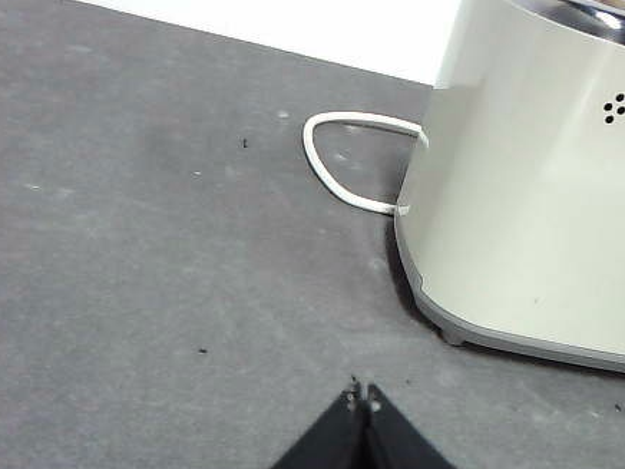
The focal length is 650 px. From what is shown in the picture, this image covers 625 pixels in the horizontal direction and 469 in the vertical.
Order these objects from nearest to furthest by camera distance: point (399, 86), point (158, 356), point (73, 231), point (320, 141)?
point (158, 356)
point (73, 231)
point (320, 141)
point (399, 86)

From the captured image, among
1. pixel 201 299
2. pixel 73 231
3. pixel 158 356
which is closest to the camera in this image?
pixel 158 356

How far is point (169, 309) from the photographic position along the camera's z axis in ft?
1.107

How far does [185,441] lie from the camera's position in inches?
10.58

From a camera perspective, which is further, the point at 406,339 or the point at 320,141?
the point at 320,141

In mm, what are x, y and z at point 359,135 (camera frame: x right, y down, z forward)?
(43, -90, 595)

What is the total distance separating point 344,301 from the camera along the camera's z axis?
0.372 metres

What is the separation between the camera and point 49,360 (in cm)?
29.2

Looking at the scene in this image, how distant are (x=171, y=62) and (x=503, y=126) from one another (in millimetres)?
431

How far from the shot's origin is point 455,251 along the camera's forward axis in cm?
33.0

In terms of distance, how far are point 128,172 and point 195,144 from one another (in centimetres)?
7.3

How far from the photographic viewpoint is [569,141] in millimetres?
279

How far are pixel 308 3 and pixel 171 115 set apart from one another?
28.9cm

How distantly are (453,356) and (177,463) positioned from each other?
16.1cm

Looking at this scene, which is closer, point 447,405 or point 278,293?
point 447,405

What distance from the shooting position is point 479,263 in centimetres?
32.1

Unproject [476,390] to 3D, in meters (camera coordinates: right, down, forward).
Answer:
(0.085, 0.081, 0.329)

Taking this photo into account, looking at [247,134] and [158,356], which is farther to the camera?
[247,134]

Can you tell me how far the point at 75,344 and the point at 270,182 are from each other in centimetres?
21.1

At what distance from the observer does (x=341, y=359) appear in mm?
330

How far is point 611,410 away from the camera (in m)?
0.335

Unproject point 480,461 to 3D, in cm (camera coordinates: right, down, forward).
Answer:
(7.7, 10.4, 28.9)

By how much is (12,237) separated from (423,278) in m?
0.221
